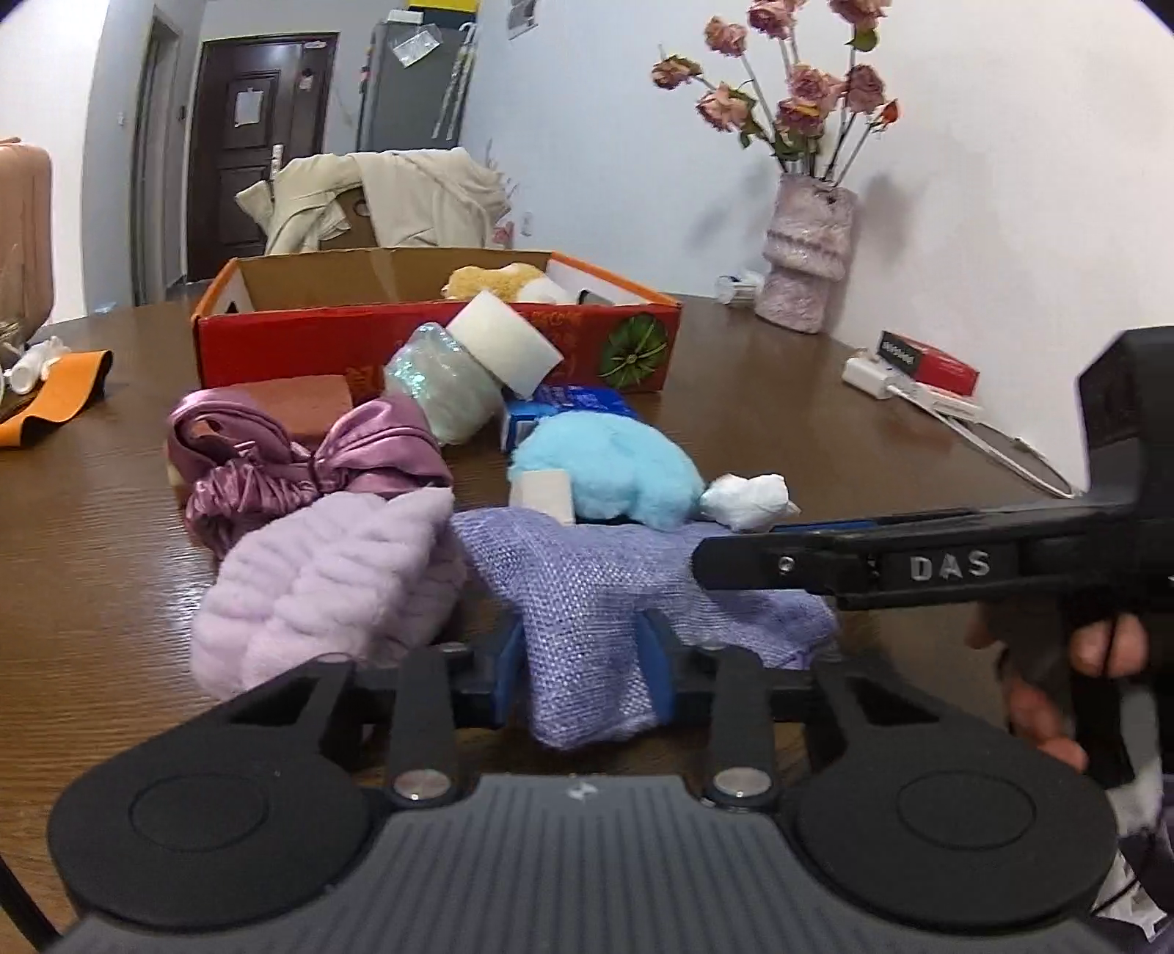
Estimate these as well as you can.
**Suppose this picture is shown in a mirrored, selfie-style preview. Does the white crumpled wad appear on the right or left side of the wrapped roll?**
left

**If someone behind the camera can't find the white foam block @ (506, 340), should I say check to the right or left of the white crumpled wad?**
left

